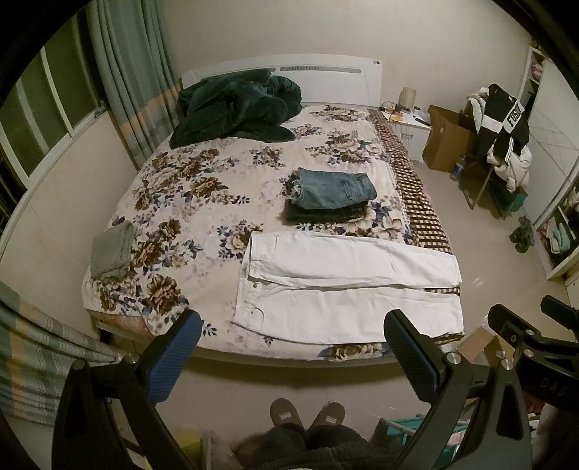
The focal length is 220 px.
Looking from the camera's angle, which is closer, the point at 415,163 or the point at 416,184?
the point at 416,184

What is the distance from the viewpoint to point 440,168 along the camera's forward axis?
1.774m

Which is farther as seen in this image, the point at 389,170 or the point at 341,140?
the point at 341,140

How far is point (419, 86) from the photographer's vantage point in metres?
1.390

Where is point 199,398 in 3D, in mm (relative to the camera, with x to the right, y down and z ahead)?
(-473, 778, 865)

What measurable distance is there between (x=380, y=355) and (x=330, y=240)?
0.444 m

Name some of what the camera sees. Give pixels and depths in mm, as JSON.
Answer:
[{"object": "pants", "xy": [347, 286], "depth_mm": 717}, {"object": "bed", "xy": [163, 291], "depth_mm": 715}]

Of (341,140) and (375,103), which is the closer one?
(341,140)

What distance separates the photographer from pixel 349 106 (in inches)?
62.27

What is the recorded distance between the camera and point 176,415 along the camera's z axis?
2.614 feet

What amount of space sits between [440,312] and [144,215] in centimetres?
135.9

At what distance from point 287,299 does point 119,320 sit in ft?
2.312

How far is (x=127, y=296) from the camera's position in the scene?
27.45 inches

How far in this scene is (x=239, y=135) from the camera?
1232 millimetres

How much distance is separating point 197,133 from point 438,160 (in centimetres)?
211.0

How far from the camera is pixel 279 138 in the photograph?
120.6 cm

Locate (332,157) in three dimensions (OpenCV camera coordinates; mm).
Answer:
(218, -483, 1106)

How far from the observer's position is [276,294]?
0.720m
